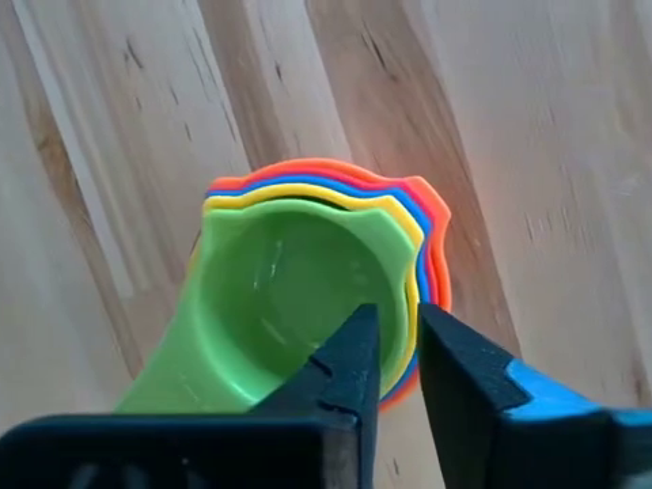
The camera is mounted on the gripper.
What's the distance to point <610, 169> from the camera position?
Approximately 156mm
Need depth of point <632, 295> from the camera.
Approximately 160mm
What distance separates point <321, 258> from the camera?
Approximately 141mm
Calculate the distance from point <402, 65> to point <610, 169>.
Approximately 88mm
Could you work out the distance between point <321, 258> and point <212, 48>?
Approximately 113mm
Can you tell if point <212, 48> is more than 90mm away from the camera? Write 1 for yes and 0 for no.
1
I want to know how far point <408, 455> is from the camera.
Approximately 195mm
